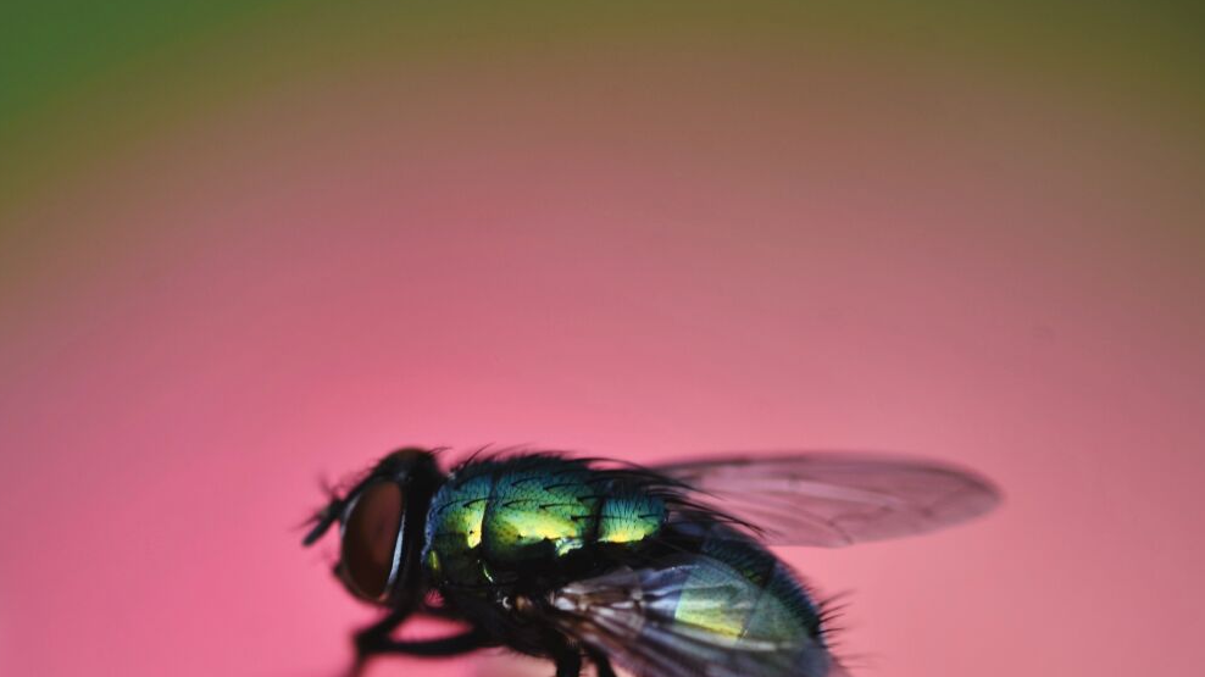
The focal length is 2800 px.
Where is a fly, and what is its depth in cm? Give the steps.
Pixel: (638, 583)
Opposite edges: (304, 543), (989, 508)
Apparent span = sqrt((989 - 304)^2 + (543 - 508)^2) = 686 px
Real span: about 1.1 cm
Distance from the camera = focal length * real span / apparent span = 2800 * 1.1 / 686 = 4.5 cm
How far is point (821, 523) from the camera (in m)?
0.049
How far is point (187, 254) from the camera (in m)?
0.054
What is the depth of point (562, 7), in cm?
5.8
